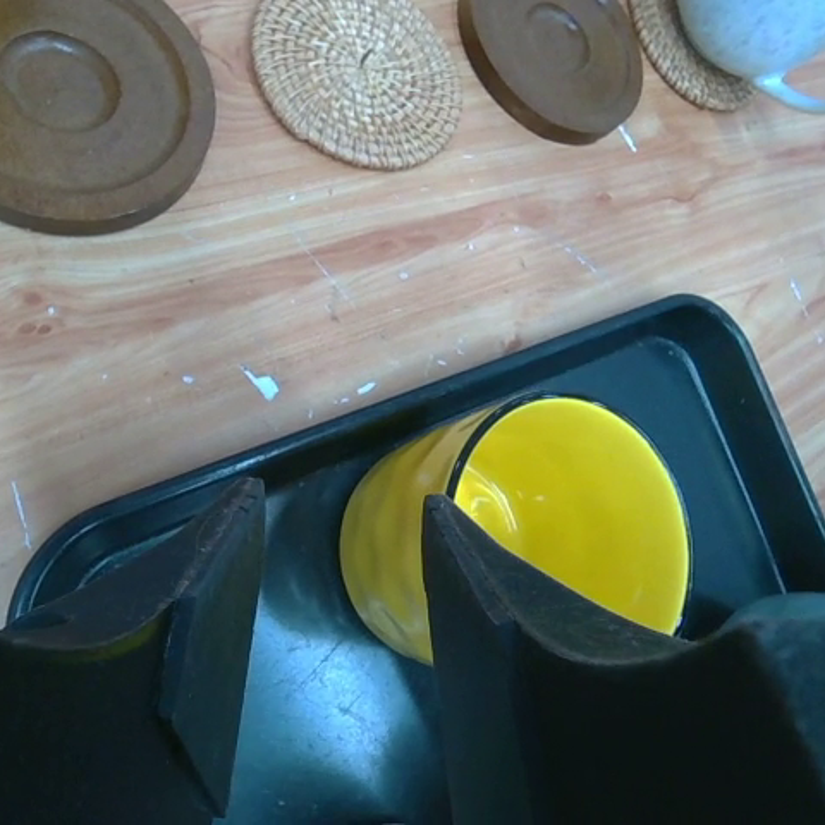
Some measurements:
Is the yellow cup near x=552, y=473 right of the gripper or left of it?
[A] left [B] right
[B]
How far to go forward till I'm level with the yellow cup near x=552, y=473?
[A] 1 cm [B] 13 cm [C] 6 cm [D] 3 cm
[C]
Which side would I find the white cup near x=755, y=38 on relative to my fingers, left or right?
[A] right [B] left
[A]
In 3D, how far are the fingertips from the woven coaster near x=358, y=78?
[A] 22 cm [B] 13 cm
[A]
